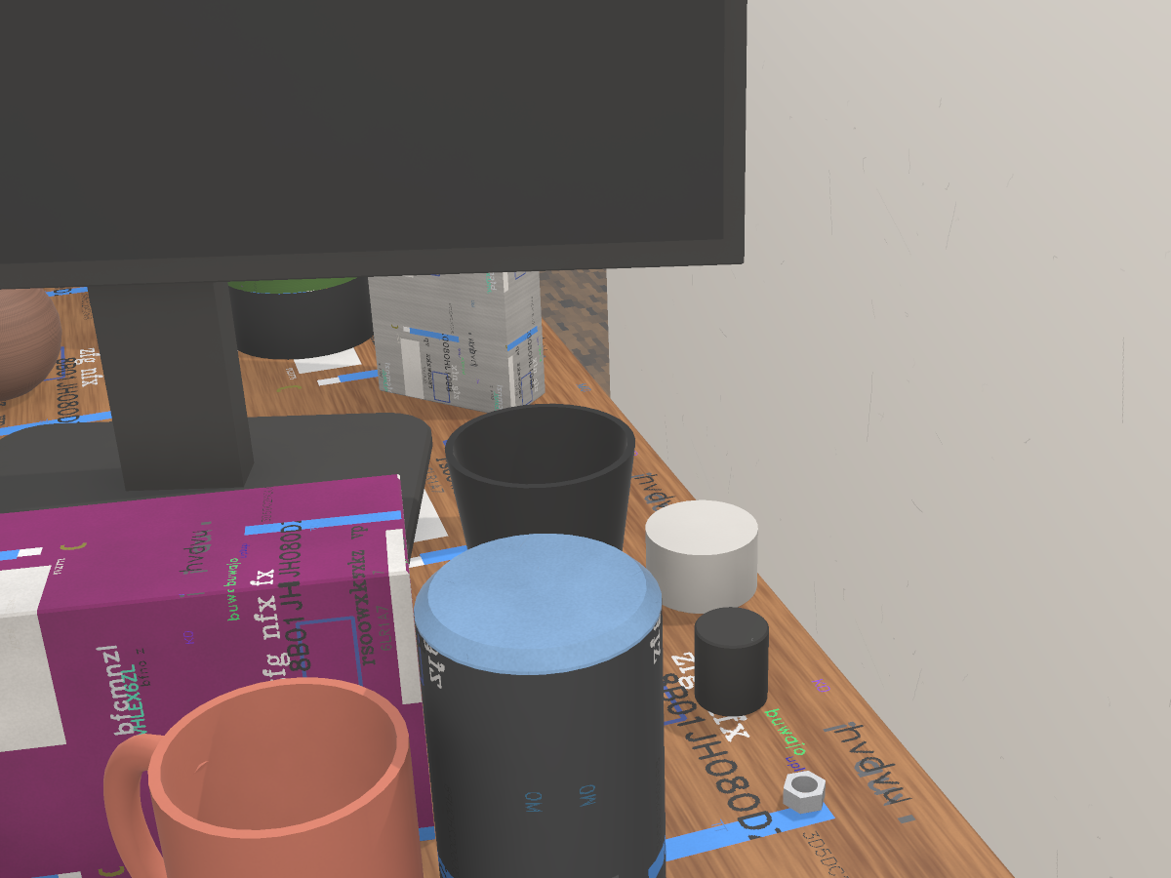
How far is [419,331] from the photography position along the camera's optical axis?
792 millimetres

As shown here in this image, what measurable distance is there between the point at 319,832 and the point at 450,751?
4.9 centimetres

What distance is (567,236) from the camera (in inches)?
25.29

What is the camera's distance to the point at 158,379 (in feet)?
2.236

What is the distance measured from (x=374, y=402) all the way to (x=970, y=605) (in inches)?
13.94

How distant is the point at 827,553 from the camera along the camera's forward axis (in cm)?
104.2

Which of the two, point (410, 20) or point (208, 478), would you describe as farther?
point (208, 478)

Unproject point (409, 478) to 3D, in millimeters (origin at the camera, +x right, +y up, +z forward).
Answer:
(-82, -18, 708)

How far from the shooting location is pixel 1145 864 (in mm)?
741

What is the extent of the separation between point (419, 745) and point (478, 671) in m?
0.110

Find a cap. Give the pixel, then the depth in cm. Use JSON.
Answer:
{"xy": [703, 555], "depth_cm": 60.1}

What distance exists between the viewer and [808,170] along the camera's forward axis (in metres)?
0.971

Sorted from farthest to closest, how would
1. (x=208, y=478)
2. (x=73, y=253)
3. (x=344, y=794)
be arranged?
(x=208, y=478) > (x=73, y=253) > (x=344, y=794)

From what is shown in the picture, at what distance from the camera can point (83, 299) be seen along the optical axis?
968 mm

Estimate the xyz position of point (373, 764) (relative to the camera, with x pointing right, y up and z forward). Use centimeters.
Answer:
(-5.8, -8.9, 41.6)

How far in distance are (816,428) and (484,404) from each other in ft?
1.031

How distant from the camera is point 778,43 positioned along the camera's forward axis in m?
0.982

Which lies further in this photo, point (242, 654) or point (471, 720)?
point (242, 654)
